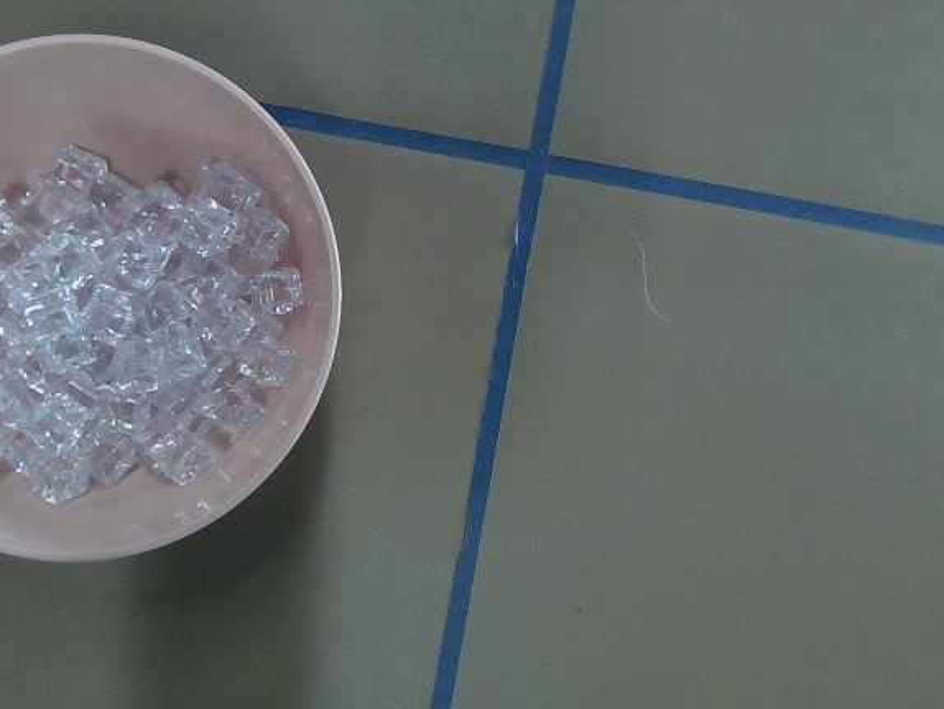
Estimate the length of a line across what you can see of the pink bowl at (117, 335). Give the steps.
Actual size ≈ 19.8 cm
Endpoints: (117, 38), (117, 555)
Size in pixels = 555 - 38 = 517 px
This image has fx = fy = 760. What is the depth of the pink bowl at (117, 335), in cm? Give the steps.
Distance = focal length × actual size / size in pixels = 760 × 19.8 / 517 = 29.1 cm
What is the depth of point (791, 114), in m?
0.396
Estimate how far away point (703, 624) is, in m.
0.386
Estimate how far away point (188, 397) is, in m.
0.342
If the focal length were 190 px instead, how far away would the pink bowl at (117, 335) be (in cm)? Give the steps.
Distance = focal length × actual size / size in pixels = 190 × 19.8 / 517 = 7.3 cm
